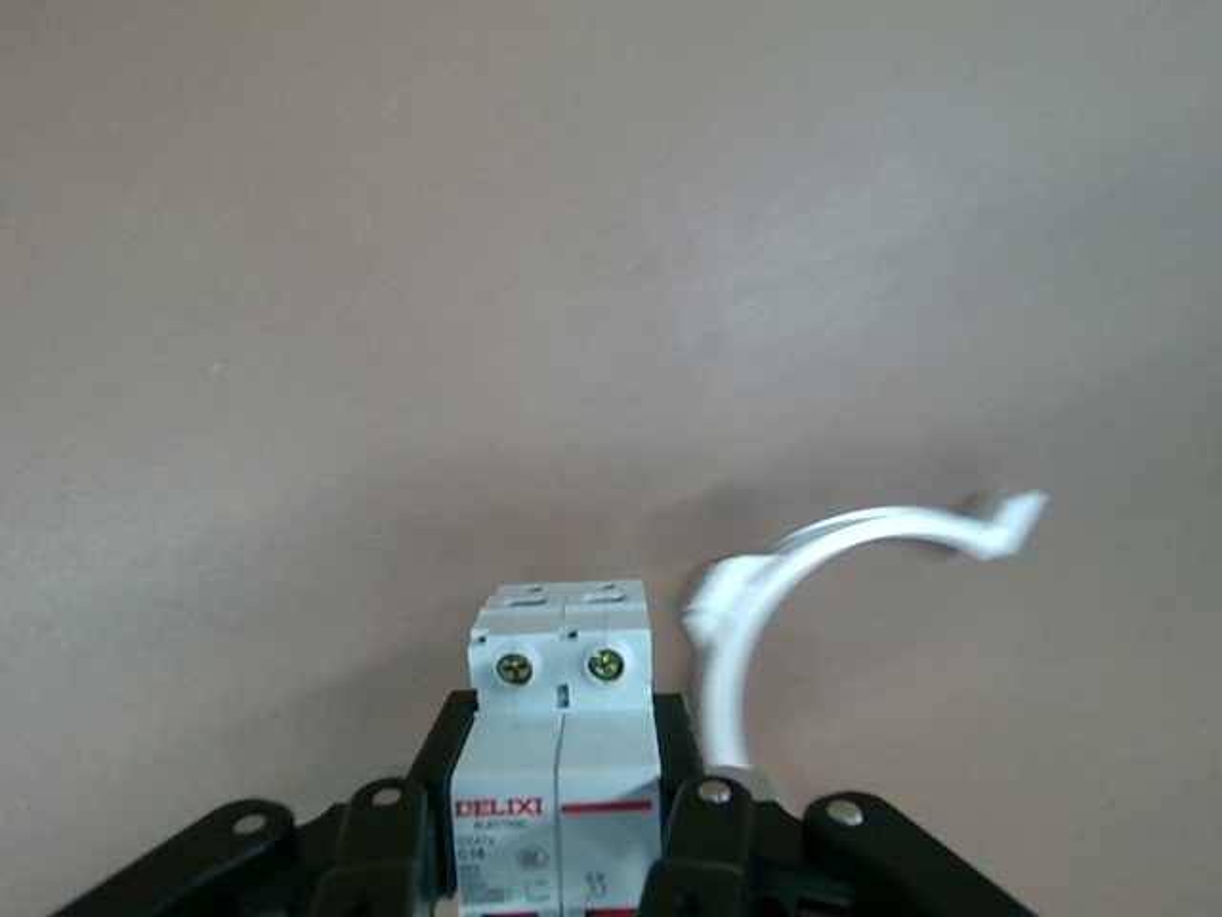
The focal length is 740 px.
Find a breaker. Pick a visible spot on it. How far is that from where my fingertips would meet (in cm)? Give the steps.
Where the fingertips would meet: at (567, 730), depth ≈ 16.4 cm
Breaker: at (554, 788), depth ≈ 12.3 cm
Ahead = object depth − fingertip depth = 12.3 − 16.4 = -4.1 cm
Right of the fingertips ≈ 0.1 cm
Down from the fingertips ≈ -0.5 cm
Total distance = √(ahead² + right² + down²) = √((-4.1)² + 0.1² + (-0.5)²) = 4.1 cm
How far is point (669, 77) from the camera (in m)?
0.23
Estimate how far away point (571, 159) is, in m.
0.23
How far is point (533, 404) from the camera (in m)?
0.24
